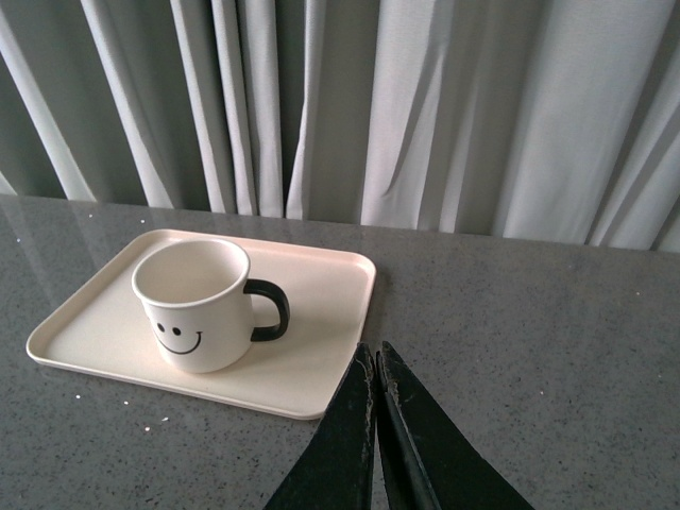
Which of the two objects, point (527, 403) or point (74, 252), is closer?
point (527, 403)

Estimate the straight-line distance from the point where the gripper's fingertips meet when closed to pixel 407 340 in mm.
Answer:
313

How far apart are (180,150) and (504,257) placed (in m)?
0.456

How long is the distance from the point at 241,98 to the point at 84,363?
33.0 cm

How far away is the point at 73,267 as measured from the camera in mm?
506

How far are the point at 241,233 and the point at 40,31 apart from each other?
339 mm

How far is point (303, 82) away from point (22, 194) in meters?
0.509

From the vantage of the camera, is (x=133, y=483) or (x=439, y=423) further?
(x=133, y=483)

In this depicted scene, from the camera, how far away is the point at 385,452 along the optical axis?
8.7 centimetres

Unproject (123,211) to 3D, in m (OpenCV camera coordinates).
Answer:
(-0.320, -0.071, 0.622)

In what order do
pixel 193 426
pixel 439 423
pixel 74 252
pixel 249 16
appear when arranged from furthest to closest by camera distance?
pixel 74 252 > pixel 249 16 > pixel 193 426 > pixel 439 423

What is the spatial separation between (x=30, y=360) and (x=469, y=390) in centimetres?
39.3

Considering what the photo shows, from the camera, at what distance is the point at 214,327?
331 mm

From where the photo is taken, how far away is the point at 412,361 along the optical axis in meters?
0.381

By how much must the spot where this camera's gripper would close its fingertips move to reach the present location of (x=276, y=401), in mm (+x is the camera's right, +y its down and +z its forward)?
(-60, 92, 244)

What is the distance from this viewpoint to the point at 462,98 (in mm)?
448

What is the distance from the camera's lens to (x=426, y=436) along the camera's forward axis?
0.068 m

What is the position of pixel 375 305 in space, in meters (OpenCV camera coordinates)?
(0.037, 0.048, 0.446)

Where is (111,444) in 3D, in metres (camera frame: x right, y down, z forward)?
(-0.172, 0.139, 0.315)

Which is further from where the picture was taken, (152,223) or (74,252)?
(152,223)

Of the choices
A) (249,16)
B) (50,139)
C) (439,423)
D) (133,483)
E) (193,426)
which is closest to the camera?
(439,423)

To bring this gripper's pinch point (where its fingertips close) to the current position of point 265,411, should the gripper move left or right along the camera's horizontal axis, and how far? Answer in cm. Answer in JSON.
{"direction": "left", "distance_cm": 6.7}

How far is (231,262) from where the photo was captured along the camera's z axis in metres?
0.382

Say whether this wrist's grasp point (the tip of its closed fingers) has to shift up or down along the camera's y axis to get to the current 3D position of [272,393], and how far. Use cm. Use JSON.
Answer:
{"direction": "down", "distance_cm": 8.8}

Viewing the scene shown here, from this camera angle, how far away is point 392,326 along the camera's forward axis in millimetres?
419

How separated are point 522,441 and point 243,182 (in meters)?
0.441

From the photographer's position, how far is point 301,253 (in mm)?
514
